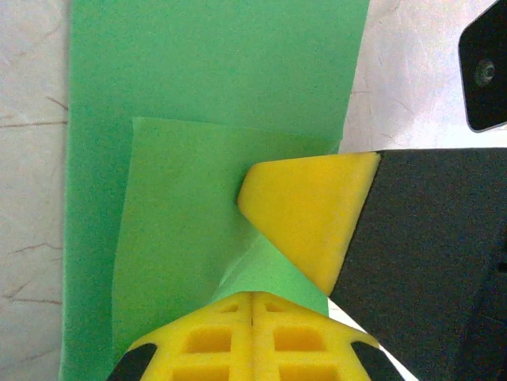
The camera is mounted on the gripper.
<question>From what the wrist cam shows, up or down to be dead-on the green sheet at (261, 63)? Tell me briefly.</question>
<answer>Should be up.</answer>
<question>From what the wrist cam shows, up or down to be dead-on the green paper at (184, 230)? Tell me briefly.</question>
<answer>Should be up.</answer>
<question>How far apart sideways are the gripper tips and the green paper at (184, 230), and in what direction? Tell me briefly.</question>
<answer>Best guess: 19 mm to the left.</answer>
<question>How far left or right should I steer the arm to line up with the green sheet at (261, 63)? Tell me briefly.</question>
<answer>It's 3 mm to the right.</answer>
<question>Work out how far the green sheet at (261, 63) is from the camera's viewpoint. Tell me briefly.</question>
<answer>It's roughly 90 mm from the lens.</answer>
